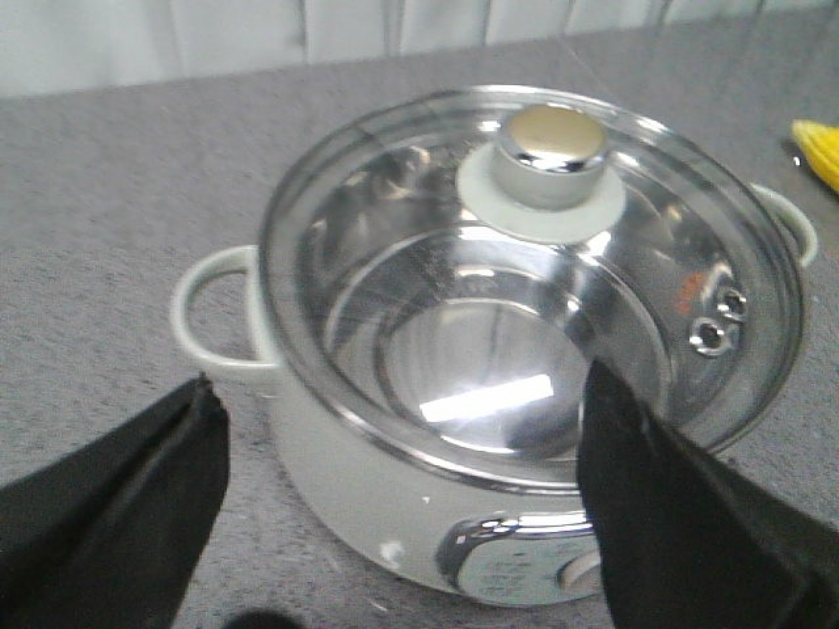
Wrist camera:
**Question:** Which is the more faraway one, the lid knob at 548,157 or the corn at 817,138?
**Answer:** The corn

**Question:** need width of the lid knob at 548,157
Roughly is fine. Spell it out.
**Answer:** Four centimetres

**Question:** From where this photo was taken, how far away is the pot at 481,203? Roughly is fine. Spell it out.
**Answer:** Twenty-six centimetres

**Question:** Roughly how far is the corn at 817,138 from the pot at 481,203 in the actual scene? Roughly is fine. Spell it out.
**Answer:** Forty-two centimetres

